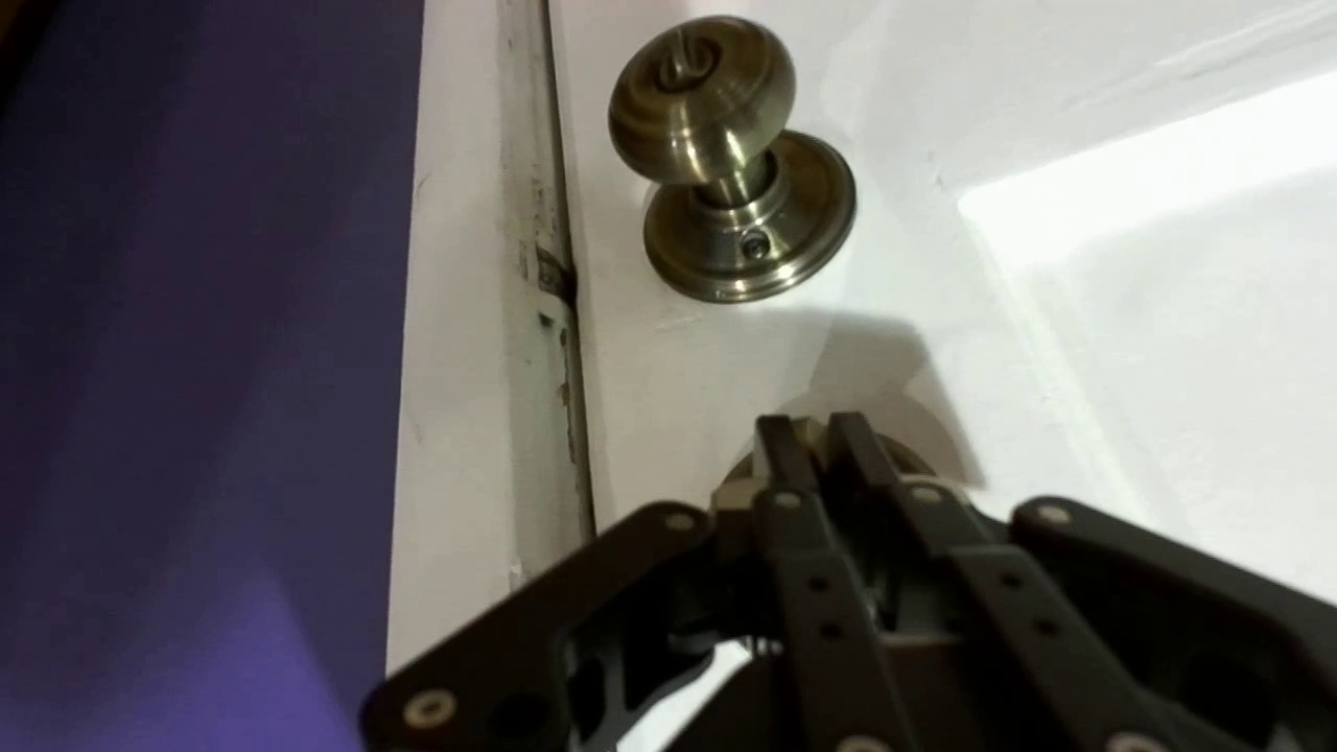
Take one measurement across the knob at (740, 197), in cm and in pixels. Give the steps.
Real size: about 7.8 cm
Endpoints: (655, 37), (788, 287)
Size in pixels = sqrt((788 - 655)^2 + (287 - 37)^2) = 283 px
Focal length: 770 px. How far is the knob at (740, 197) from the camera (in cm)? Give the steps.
Depth = focal length * real size / size in pixels = 770 * 7.8 / 283 = 21.2 cm
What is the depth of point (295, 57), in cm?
39.6
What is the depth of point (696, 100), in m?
0.20
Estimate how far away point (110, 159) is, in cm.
40.4
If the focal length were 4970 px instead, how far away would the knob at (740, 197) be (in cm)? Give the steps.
Depth = focal length * real size / size in pixels = 4970 * 7.8 / 283 = 137.0 cm
